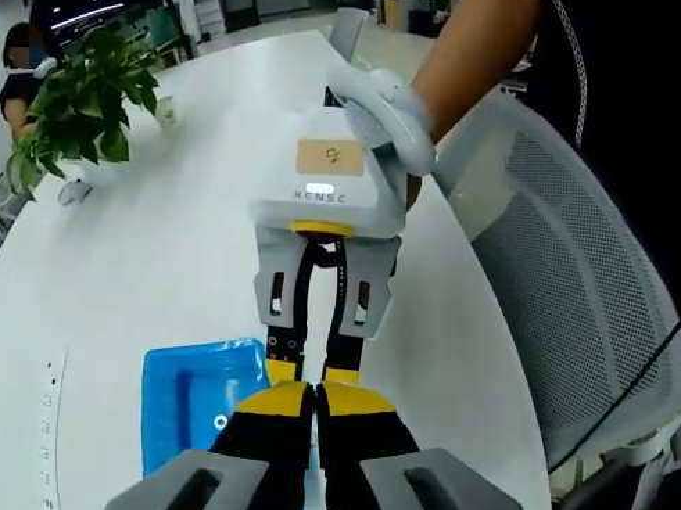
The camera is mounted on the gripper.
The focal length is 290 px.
[request] Which is farther away in this picture, the blue container at (193, 384) or the tan sticker at (321, 155)?
(1) the blue container
(2) the tan sticker
[reply] (1)
[request] The tan sticker at (321, 155): how long, in cm?
[reply] 2.5 centimetres
[request] Tell me how far it is between the blue container at (193, 384) and the tan sticker at (321, 155).
(1) 26.4 centimetres
(2) 16.9 centimetres
(3) 41.4 centimetres
[reply] (1)
